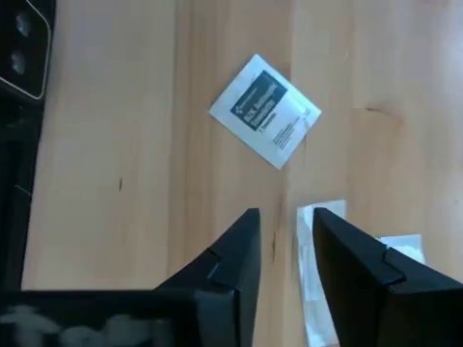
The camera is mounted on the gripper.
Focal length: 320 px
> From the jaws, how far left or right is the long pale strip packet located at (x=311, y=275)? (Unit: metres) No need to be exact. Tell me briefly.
About 0.02 m to the right, I think.
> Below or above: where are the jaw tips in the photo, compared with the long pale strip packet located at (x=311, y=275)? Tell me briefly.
The jaw tips appear above the long pale strip packet located at (x=311, y=275) in the photo.
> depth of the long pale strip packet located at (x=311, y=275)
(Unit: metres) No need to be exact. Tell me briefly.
0.20 m or so.
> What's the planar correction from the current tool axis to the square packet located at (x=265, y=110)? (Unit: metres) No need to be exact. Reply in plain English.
Needs 0.01 m to the left and 0.02 m up to point at the square packet located at (x=265, y=110).
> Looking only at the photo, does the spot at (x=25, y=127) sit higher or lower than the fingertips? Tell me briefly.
The spot at (x=25, y=127) is higher in the photo.
